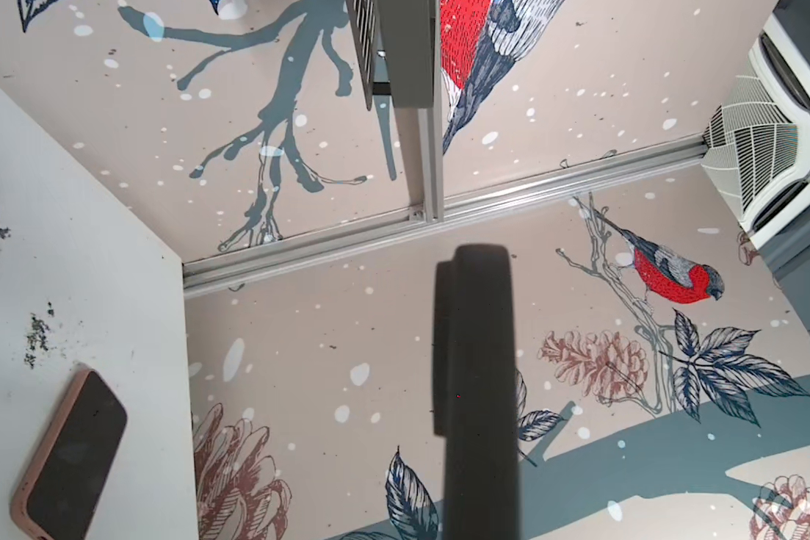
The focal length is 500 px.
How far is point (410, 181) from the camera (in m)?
0.810
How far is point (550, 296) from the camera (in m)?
0.826
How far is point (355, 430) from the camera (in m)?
0.742
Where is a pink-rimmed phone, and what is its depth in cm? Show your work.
Location: (70, 463)
Edges: (36, 447), (108, 477)
Span in the image = sqrt((108 - 36)**2 + (477 - 447)**2) = 78 px
True span ~ 7.2 cm
Depth = focal length * true span / span in the image = 500 * 7.2 / 78 = 46.2 cm
